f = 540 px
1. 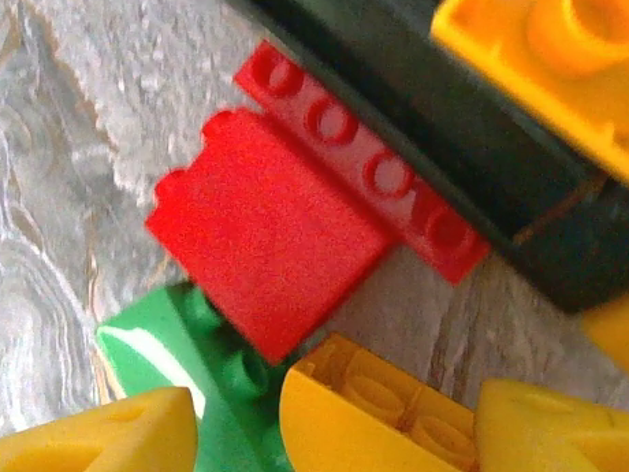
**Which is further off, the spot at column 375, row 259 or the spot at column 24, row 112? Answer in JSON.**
{"estimate": "spot at column 24, row 112"}

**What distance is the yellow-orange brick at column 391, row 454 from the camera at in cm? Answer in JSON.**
{"estimate_cm": 9.1}

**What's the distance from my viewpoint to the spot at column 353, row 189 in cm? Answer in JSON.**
{"estimate_cm": 10.4}

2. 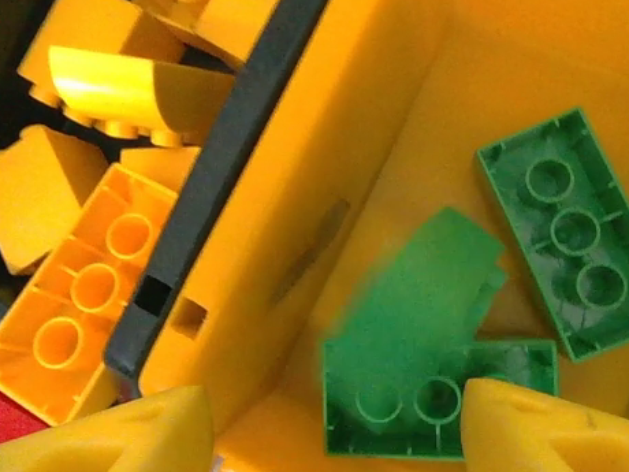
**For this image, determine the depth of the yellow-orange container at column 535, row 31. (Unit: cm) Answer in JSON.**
{"estimate_cm": 15.7}

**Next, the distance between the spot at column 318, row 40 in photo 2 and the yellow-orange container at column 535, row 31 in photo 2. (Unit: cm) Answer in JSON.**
{"estimate_cm": 8.6}

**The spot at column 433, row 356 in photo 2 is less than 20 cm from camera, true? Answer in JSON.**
{"estimate": true}

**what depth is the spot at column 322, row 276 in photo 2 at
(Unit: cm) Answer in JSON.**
{"estimate_cm": 17.1}

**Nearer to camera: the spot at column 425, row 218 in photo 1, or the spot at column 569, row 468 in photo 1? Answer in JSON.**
{"estimate": "spot at column 569, row 468 in photo 1"}

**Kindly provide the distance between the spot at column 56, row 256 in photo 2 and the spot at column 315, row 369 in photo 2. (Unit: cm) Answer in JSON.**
{"estimate_cm": 8.6}

